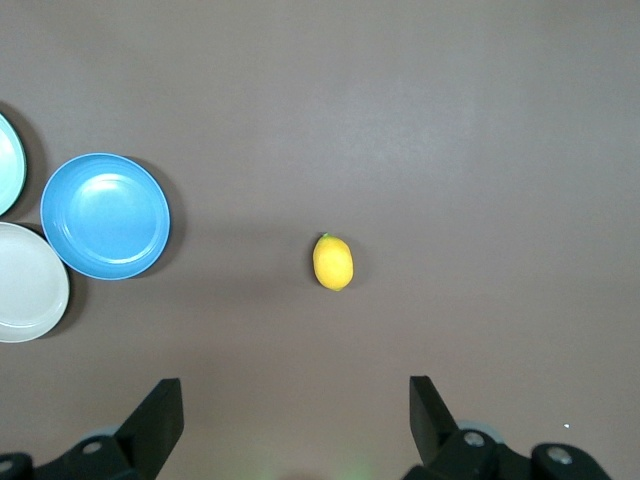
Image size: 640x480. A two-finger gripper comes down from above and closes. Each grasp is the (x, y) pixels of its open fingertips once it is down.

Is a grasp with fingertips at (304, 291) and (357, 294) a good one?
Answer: No

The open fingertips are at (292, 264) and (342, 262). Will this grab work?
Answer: No

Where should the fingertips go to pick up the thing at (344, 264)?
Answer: [[307, 262], [357, 261]]

